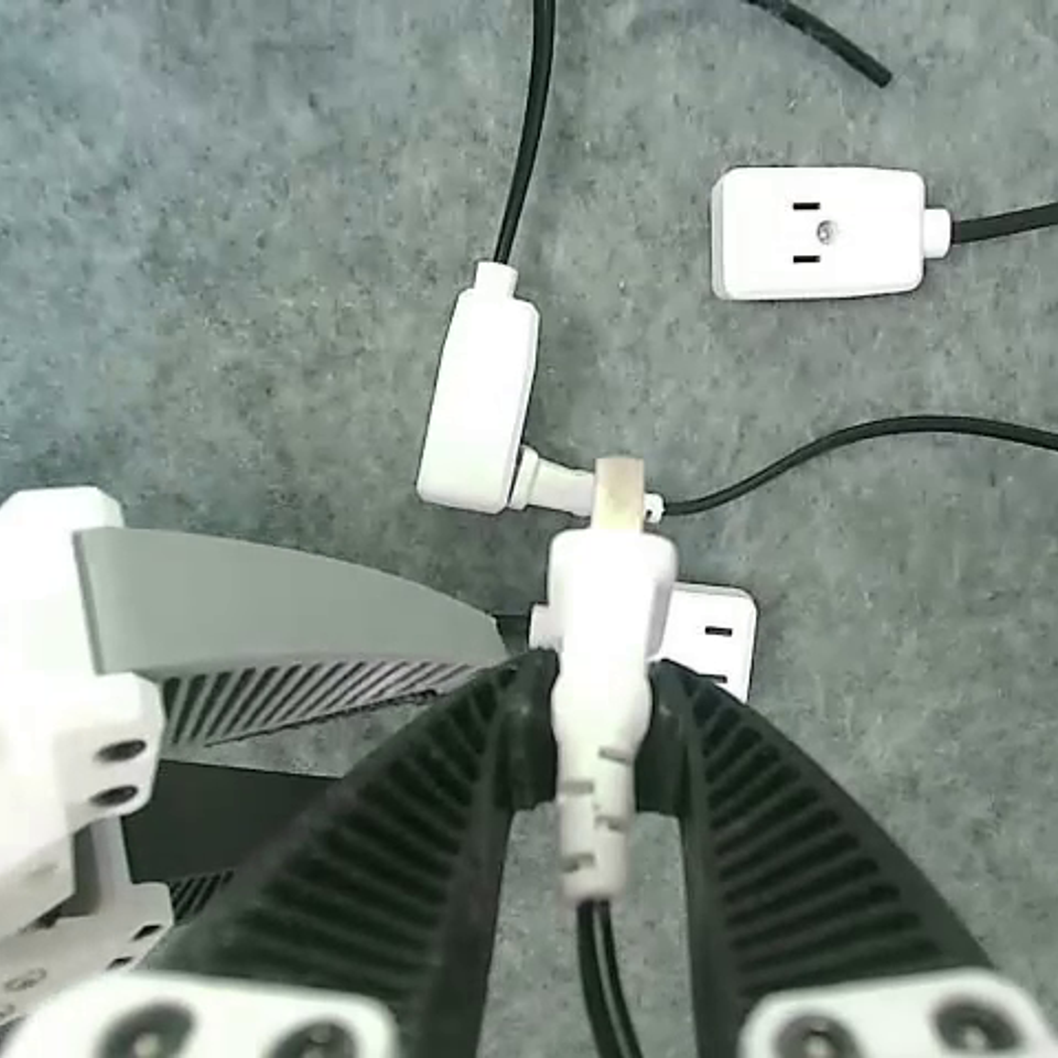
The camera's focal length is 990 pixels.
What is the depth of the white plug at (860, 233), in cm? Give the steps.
Real span ≈ 5.9 cm
Endpoints: (713, 233), (951, 233)
Apparent span = 951 - 713 = 238 px
Distance from the camera = focal length · real span / apparent span = 990 · 5.9 / 238 = 24.5 cm
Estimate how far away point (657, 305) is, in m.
0.254
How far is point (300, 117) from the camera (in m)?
0.237
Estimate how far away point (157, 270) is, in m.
0.238
